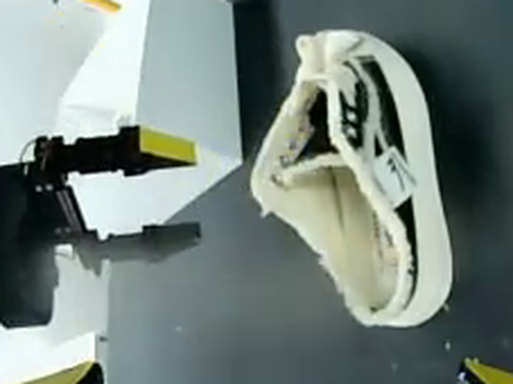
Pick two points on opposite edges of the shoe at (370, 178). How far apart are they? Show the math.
Real span ≈ 13.2 cm
Endpoints: (255, 197), (436, 168)
Span in the image = √((436 - 255)² + (197 - 168)²) = 183 px
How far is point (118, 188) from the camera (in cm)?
56.8
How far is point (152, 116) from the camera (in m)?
0.49
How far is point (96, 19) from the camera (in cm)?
191.0
